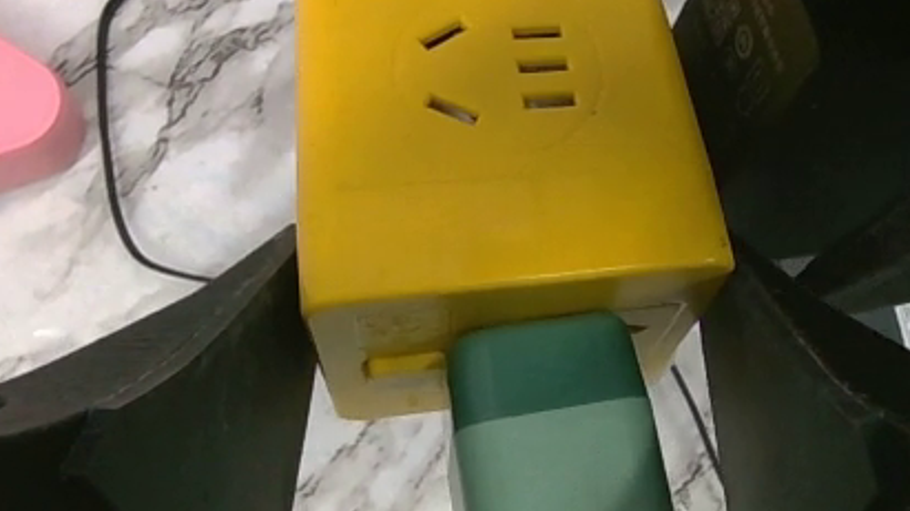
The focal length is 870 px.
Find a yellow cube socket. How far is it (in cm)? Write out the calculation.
Position in the image: (505, 169)
Opposite edges: (300, 189), (707, 168)
Apparent size = sqrt((707 - 300)**2 + (189 - 168)**2) = 408 px
Actual size ~ 5.6 cm
Distance = focal length * actual size / apparent size = 870 * 5.6 / 408 = 11.9 cm
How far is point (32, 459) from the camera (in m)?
0.062
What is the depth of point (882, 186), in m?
0.146
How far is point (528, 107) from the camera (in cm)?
12.7
